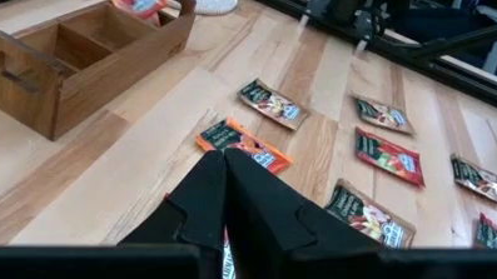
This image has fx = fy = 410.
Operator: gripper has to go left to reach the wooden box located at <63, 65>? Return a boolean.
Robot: True
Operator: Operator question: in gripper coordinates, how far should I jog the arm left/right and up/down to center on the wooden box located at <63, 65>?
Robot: Left 10.0 cm, then down 2.1 cm
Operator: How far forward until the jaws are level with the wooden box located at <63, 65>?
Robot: Around 18.3 cm
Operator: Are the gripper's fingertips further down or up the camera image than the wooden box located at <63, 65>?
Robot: Down
